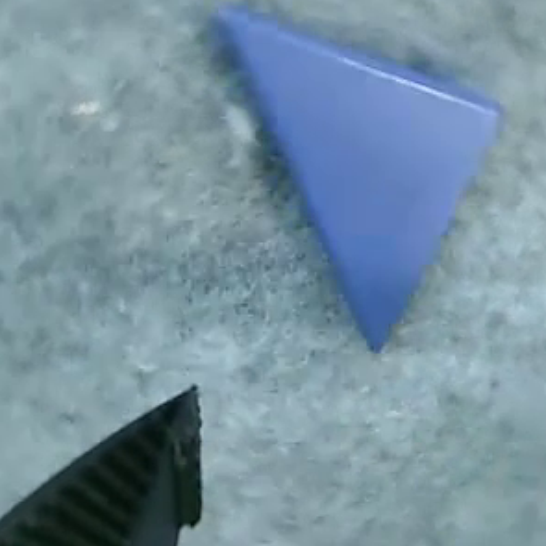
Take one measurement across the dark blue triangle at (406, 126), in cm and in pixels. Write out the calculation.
Actual span ≈ 3.1 cm
Endpoints: (295, 181), (477, 93)
Span in pixels = √((477 - 295)² + (181 - 93)²) = 202 px
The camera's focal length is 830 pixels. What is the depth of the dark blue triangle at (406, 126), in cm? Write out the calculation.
Distance from the camera = focal length × actual span / span in pixels = 830 × 3.1 / 202 = 12.7 cm
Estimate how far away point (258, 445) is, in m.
0.161
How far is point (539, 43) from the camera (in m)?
0.130
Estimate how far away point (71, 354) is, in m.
0.157
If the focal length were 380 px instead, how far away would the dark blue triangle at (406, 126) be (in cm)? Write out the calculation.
Distance from the camera = focal length × actual span / span in pixels = 380 × 3.1 / 202 = 5.8 cm
